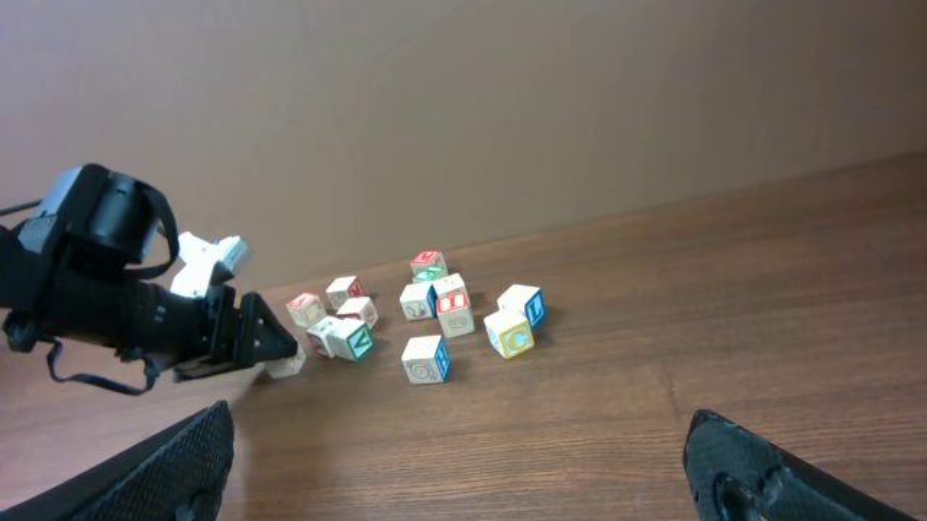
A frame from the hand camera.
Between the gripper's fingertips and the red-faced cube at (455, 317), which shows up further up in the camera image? the red-faced cube at (455, 317)
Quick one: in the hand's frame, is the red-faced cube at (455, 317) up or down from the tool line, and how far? 6.5 in down
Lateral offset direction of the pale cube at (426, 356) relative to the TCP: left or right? left
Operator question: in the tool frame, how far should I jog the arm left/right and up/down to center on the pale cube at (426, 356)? 1.1 in left and 6.5 in down
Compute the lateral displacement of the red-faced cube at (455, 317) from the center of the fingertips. 0.2 in left
